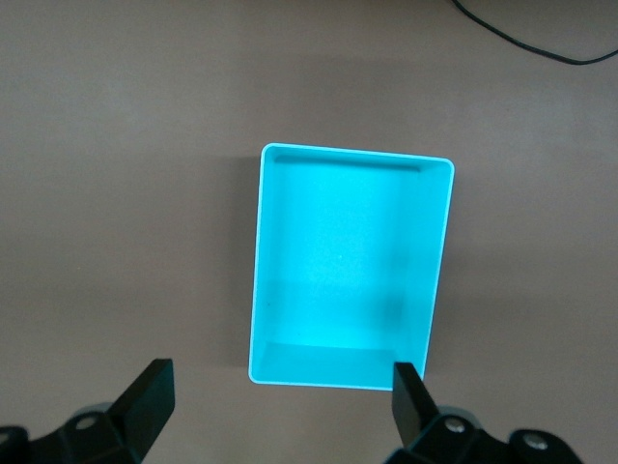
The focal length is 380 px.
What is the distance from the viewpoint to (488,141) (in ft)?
1.842

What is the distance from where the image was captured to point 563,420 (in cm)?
65.0

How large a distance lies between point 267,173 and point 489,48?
371mm

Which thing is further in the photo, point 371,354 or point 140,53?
point 371,354

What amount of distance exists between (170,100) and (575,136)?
0.609 metres

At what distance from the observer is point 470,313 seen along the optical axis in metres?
0.609

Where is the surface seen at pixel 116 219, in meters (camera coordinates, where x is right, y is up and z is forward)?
(-0.295, 0.021, 0.562)

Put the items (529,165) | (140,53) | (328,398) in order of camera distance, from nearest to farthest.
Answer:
(140,53) → (529,165) → (328,398)

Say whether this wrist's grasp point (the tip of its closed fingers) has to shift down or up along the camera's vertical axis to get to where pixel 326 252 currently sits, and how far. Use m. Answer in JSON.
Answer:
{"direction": "up", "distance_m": 0.030}

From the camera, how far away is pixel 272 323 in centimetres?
59.7

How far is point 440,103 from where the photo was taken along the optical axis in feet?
1.802

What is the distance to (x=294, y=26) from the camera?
1.719 feet

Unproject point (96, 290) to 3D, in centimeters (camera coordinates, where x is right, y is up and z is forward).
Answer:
(-33.6, -8.9, 57.9)

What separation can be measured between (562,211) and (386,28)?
390mm

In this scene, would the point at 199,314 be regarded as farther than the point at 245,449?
No

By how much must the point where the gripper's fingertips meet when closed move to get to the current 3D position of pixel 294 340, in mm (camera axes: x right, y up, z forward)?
(-17, -113, 439)

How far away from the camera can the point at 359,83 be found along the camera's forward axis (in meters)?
0.541

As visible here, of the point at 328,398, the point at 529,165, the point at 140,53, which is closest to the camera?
the point at 140,53

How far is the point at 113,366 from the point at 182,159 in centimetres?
35.5

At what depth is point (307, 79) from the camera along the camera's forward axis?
0.537 metres

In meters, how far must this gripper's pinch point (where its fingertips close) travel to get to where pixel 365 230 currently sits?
0.428

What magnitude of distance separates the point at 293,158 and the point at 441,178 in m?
0.211

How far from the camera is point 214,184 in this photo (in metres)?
0.558

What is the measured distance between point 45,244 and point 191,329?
255 millimetres

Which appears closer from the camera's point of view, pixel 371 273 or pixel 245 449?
pixel 371 273

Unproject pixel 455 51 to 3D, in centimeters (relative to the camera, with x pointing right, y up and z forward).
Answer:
(20.9, 26.3, 53.8)

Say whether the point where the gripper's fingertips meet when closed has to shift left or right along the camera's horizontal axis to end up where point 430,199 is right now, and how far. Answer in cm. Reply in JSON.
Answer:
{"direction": "right", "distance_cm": 17.7}
